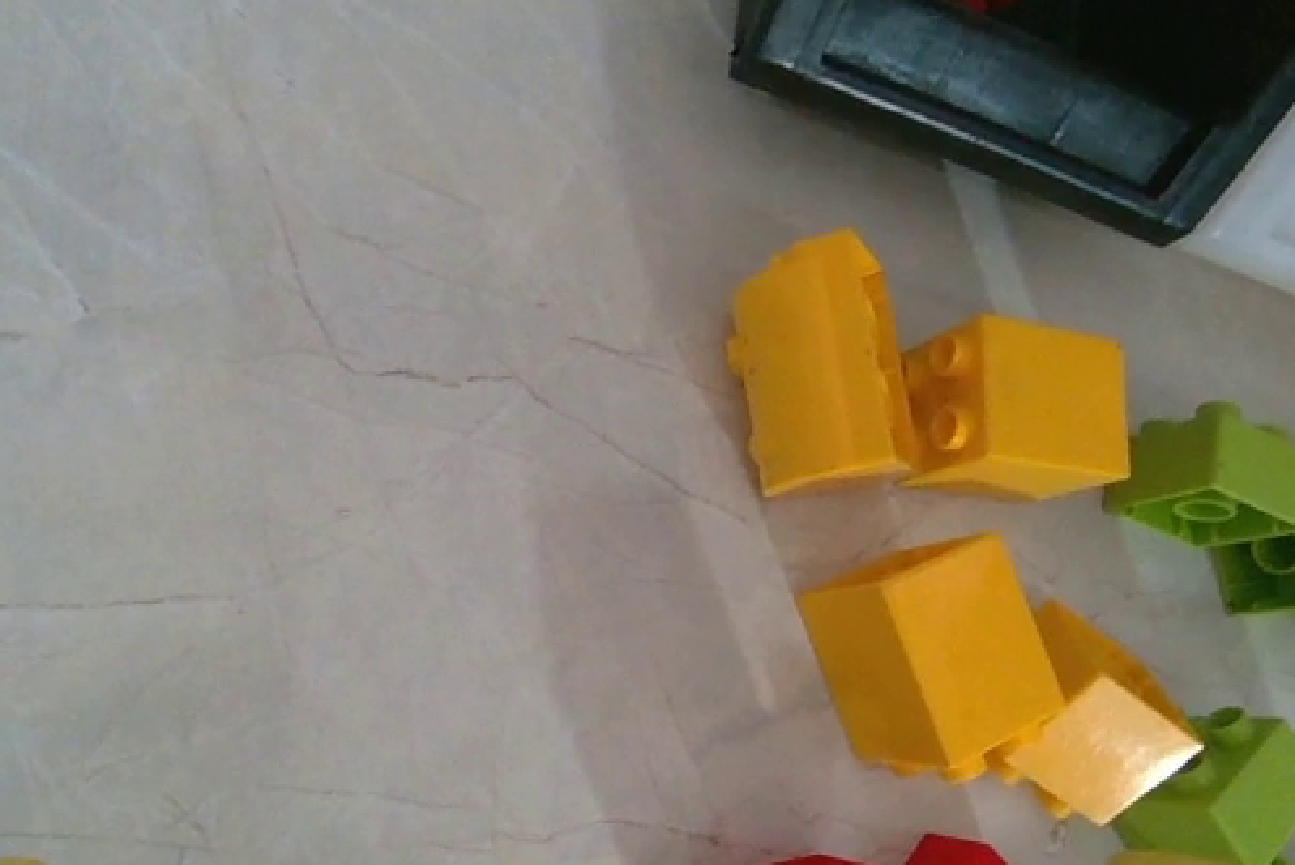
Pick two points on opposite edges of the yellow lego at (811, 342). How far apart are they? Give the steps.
True size ≈ 4.8 cm
Opposite edges: (794, 248), (837, 481)
Size in pixels = √((837 − 794)² + (481 − 248)²) = 237 px
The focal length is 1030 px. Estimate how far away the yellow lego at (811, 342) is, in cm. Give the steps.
Depth = focal length × true size / size in pixels = 1030 × 4.8 / 237 = 20.9 cm
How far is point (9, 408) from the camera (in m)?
0.18
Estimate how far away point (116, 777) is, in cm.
17.6
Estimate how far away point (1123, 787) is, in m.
0.22
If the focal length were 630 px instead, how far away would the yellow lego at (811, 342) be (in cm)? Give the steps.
Depth = focal length × true size / size in pixels = 630 × 4.8 / 237 = 12.8 cm
